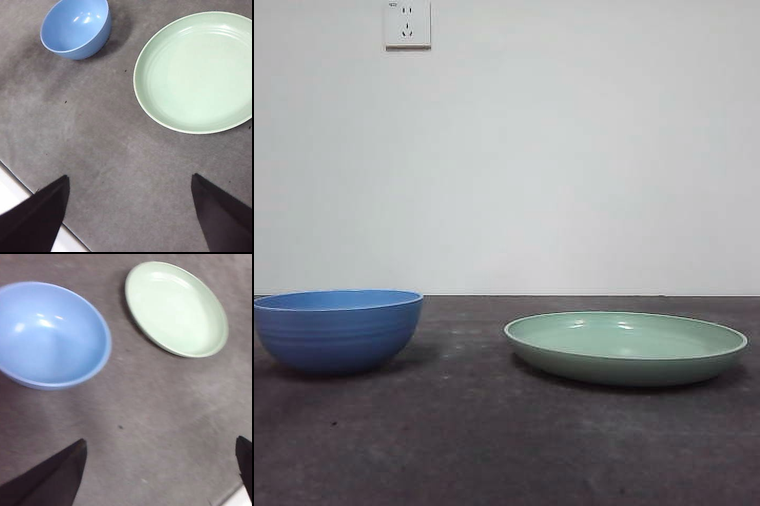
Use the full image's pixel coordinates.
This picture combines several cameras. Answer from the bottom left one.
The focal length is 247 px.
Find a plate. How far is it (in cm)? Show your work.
Position in the image: (175, 307)
Opposite edges: (133, 267), (217, 351)
Size in pixels = sqrt((217 - 133)**2 + (351 - 267)**2) = 119 px
Real size ~ 20.6 cm
Depth = focal length * real size / size in pixels = 247 * 20.6 / 119 = 42.8 cm
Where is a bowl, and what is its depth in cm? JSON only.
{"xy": [42, 333], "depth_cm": 32.3}
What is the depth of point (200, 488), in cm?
34.3
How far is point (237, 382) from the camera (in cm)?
46.2
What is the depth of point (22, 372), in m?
0.289
